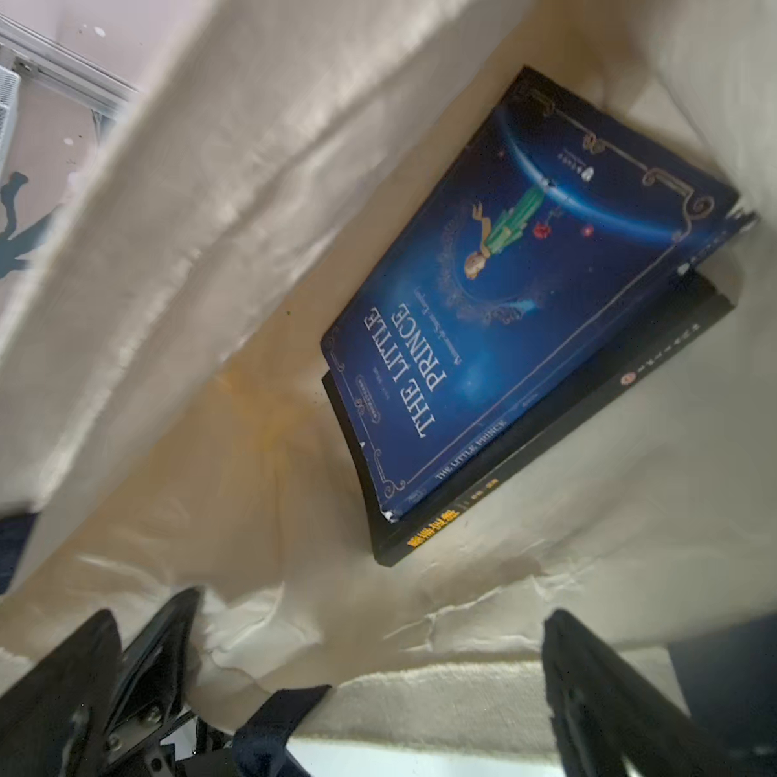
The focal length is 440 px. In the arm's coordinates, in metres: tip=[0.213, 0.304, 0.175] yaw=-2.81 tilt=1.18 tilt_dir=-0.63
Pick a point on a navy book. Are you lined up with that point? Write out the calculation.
Navy book: pixel (566, 217)
Going straight down, the gripper lands at: (614, 611)
Gap right in the image: about 0.019 m, after correcting for the viewing angle (in raw pixels, the point is left of the landing spot)
Gap up in the image: about 0.160 m
Image right, in the arm's axes = (cos(yaw), sin(yaw)) = (cos(-2.81), sin(-2.81)) = (-0.946, -0.326)
Image up, in the arm's axes = (-sin(yaw), cos(yaw)) = (0.326, -0.946)
Move = gap right * image right + gap up * image up = 0.019 * (-0.946, -0.326) + 0.160 * (0.326, -0.946) = (0.034, -0.158) m
Goal = tip + move = (0.213, 0.304) + (0.034, -0.158) = (0.247, 0.146) m
Length of the move = sqrt(0.034^2 + (-0.158)^2) = 0.162 m
Lined up (within 0.02 m)? 0.162 >= 0.02, so no
